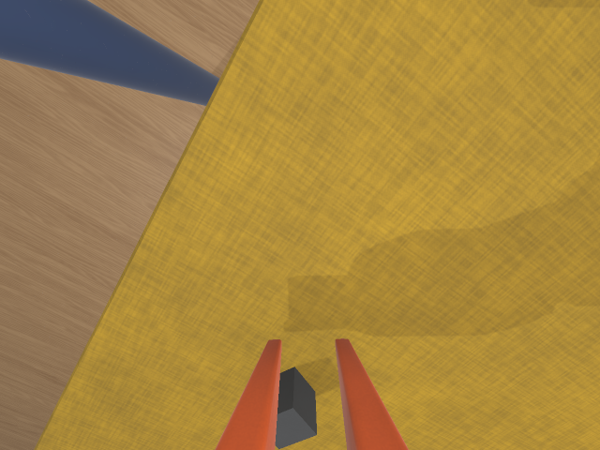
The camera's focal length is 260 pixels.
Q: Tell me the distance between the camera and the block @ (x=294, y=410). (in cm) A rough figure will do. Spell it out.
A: Thirteen centimetres
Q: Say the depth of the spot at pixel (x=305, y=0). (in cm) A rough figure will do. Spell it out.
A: Nine centimetres
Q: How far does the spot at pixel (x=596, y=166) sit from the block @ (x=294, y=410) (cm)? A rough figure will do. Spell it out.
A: Seventeen centimetres
